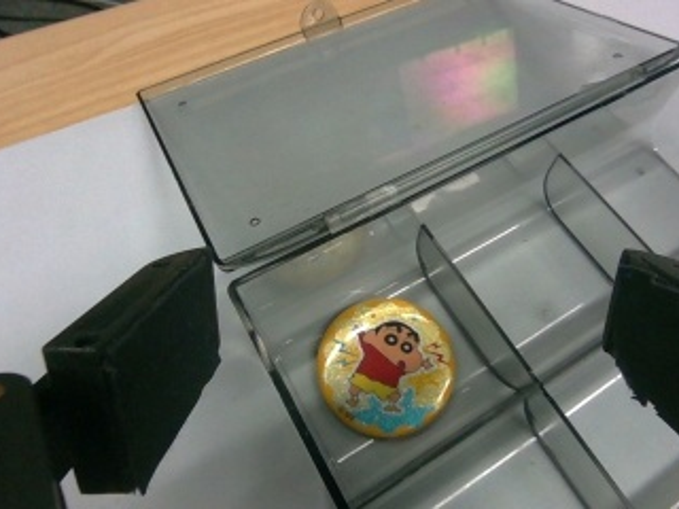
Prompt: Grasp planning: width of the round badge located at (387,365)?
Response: Width-wise, the round badge located at (387,365) comes in at 44 mm.

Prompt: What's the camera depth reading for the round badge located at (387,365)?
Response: The scene depth at the round badge located at (387,365) is 147 mm.

